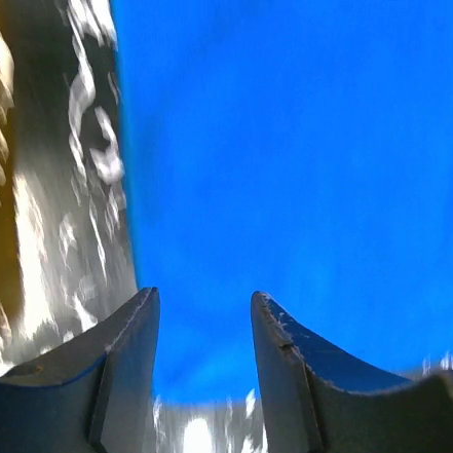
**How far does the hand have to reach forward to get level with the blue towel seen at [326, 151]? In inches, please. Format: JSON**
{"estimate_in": 5.4}

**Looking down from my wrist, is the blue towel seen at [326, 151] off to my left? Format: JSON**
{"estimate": false}

